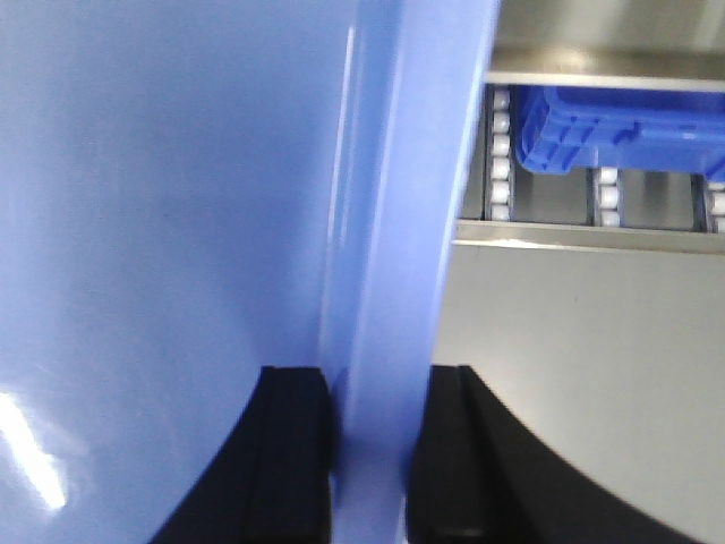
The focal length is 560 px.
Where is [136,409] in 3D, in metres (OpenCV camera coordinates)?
(-0.068, 0.047, 0.169)

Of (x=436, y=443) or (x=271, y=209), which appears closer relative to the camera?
(x=436, y=443)

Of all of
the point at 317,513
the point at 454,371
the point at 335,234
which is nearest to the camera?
the point at 317,513

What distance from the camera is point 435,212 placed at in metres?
0.088

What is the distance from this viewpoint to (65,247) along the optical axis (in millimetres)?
169

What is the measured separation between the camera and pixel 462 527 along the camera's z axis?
0.238ft

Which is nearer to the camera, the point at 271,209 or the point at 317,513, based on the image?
the point at 317,513

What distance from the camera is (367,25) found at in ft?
0.478

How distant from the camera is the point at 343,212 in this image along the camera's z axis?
6.27 inches

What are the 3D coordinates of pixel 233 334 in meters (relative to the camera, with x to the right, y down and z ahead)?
(-0.039, 0.025, 0.169)

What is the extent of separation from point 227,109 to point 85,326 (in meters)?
0.078

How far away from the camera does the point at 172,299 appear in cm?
17.0

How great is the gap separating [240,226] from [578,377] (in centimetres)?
102.6

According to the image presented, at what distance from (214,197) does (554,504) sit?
131 millimetres

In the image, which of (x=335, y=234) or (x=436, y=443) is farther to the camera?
(x=335, y=234)

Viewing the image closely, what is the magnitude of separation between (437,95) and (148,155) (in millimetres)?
115

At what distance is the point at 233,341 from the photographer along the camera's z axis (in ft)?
0.555

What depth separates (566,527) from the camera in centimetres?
6.5

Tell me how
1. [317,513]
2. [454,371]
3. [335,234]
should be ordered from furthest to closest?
[335,234]
[454,371]
[317,513]

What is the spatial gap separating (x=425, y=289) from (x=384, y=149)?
0.078 feet

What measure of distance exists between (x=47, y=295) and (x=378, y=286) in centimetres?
12.5

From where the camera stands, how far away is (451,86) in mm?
82

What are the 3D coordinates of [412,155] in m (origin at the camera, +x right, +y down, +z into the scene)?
(0.008, -0.015, 0.086)
